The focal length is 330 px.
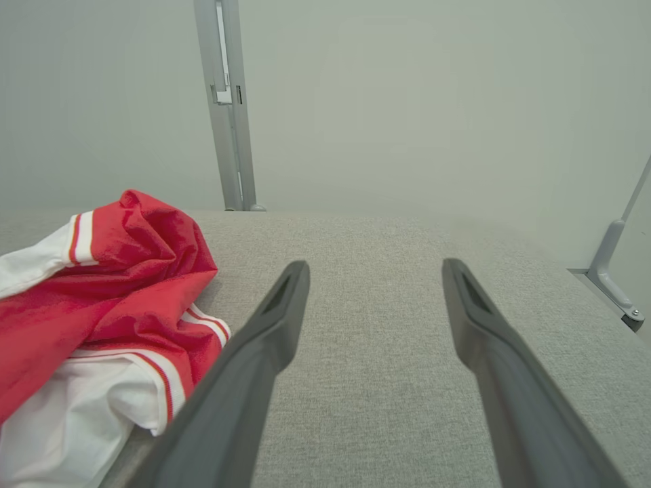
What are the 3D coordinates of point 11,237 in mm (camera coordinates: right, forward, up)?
(-358, 406, 7)

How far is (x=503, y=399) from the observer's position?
63mm

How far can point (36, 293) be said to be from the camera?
23.0cm

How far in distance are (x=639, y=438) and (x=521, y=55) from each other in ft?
2.36

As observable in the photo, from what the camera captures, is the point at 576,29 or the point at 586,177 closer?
the point at 576,29

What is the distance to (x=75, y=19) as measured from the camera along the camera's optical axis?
64.2 cm

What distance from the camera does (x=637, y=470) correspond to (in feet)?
0.60

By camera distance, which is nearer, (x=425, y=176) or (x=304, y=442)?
(x=304, y=442)

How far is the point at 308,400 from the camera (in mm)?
226

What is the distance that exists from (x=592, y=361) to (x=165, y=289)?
0.34 meters

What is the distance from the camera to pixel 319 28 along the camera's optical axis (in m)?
0.65

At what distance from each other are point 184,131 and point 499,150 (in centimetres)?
70.7

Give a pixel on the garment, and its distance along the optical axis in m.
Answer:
(64, 324), 0.221 m

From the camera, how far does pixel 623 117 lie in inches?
27.22

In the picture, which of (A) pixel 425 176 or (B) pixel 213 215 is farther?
(A) pixel 425 176

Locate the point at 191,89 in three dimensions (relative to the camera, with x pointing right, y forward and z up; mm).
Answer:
(-269, 700, 313)

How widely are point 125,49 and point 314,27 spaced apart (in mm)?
365

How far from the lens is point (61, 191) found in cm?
81.5
